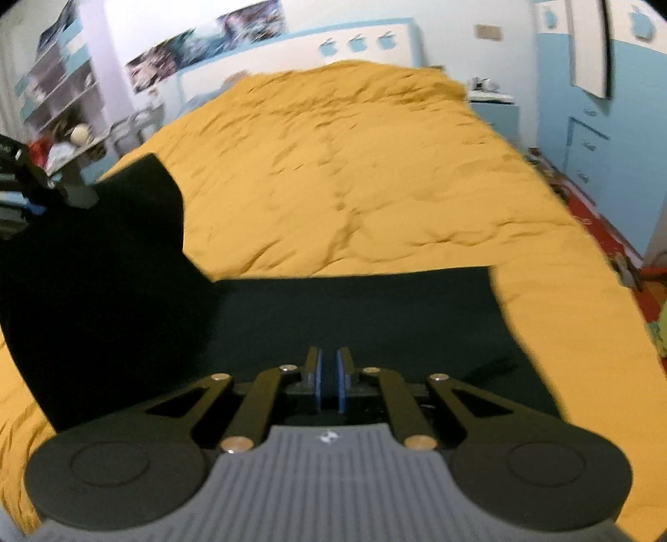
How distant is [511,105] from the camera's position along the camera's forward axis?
131.4 centimetres

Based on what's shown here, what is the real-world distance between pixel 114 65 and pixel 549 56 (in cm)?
318.4

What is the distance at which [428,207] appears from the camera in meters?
0.418

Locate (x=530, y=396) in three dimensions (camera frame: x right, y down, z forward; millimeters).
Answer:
(133, 77, 169)

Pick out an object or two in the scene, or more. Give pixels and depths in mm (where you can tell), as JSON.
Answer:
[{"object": "blue wardrobe", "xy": [617, 146]}, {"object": "nightstand", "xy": [496, 113], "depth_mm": 1346}, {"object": "headboard", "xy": [359, 42], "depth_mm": 1515}, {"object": "yellow cover", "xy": [354, 167], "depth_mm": 584}]

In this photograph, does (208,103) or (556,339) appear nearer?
(556,339)

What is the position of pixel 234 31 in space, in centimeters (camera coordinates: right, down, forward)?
(-68.7, -172.0, 154.3)

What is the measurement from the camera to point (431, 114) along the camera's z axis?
83.2cm

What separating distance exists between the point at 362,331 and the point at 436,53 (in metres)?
2.098

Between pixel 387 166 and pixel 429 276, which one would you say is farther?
pixel 387 166

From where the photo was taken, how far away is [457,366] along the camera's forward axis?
0.662 feet

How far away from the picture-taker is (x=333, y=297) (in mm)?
288

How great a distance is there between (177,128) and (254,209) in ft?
3.892

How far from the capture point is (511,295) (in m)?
0.267

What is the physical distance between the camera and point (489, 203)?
395 mm

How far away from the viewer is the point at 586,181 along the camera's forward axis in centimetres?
127.8

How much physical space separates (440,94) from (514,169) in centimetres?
84.0

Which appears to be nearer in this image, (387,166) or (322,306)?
(322,306)
